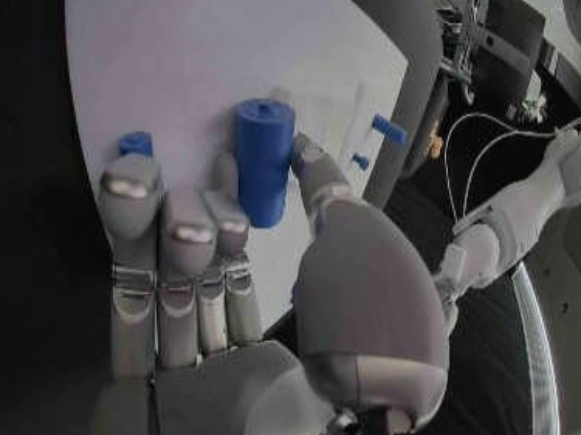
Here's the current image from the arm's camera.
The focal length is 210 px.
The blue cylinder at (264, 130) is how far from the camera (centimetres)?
9.9 centimetres
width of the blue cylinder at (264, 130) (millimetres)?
28 millimetres
